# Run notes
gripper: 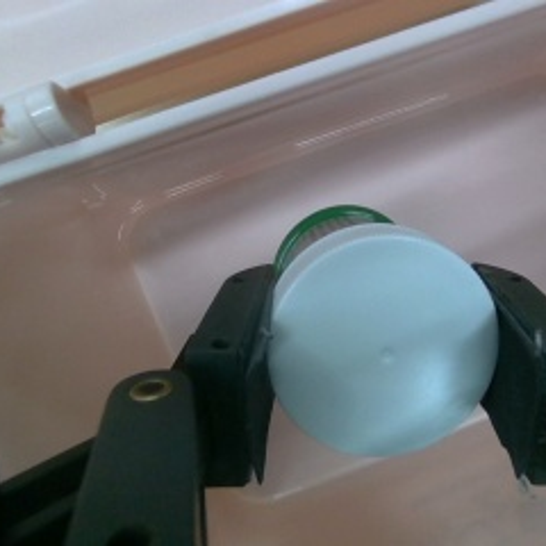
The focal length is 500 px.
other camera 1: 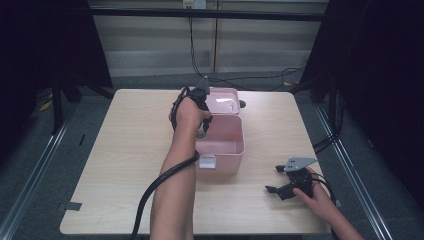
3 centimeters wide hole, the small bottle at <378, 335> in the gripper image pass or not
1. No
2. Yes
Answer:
1.
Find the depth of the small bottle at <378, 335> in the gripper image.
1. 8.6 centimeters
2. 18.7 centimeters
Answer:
1.
